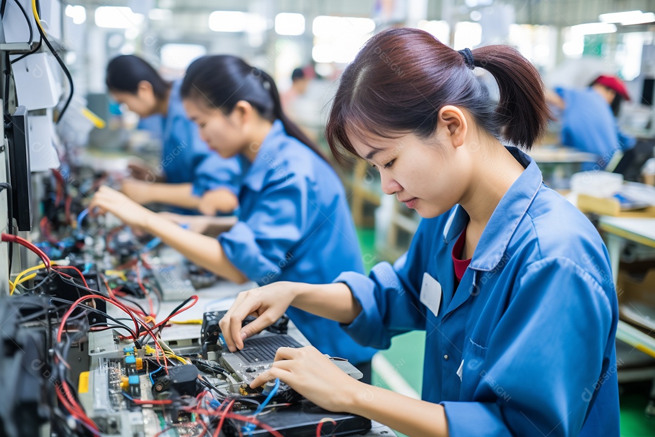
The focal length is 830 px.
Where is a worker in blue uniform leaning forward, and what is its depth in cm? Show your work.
Position in the image: (268, 197)
Endpoints: (191, 64), (367, 378)
Size in pixels = √((367 − 191)² + (378 − 64)²) = 360 px
True size ≈ 92.3 cm
Distance = focal length × true size ÷ size in pixels = 830 × 92.3 ÷ 360 = 212.8 cm
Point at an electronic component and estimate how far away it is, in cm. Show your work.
Position in the image: (20, 167)
Endpoints: (17, 107), (23, 229)
Size in pixels = √((23 − 17)² + (229 − 107)²) = 122 px
True size ≈ 24.0 cm
Distance = focal length × true size ÷ size in pixels = 830 × 24.0 ÷ 122 = 163.3 cm
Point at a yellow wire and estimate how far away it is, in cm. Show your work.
Position in the image: (27, 277)
Endpoints: (9, 287), (53, 261)
Size in pixels = √((53 − 9)² + (287 − 261)²) = 51 px
True size ≈ 10.5 cm
Distance = focal length × true size ÷ size in pixels = 830 × 10.5 ÷ 51 = 170.9 cm
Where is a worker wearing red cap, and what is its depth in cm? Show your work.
Position in the image: (592, 118)
Endpoints: (586, 88), (604, 167)
Size in pixels = √((604 − 586)² + (167 − 88)²) = 81 px
True size ≈ 43.5 cm
Distance = focal length × true size ÷ size in pixels = 830 × 43.5 ÷ 81 = 445.7 cm
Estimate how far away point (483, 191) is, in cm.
151.8
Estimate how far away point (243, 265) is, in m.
2.053
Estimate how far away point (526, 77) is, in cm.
151.4
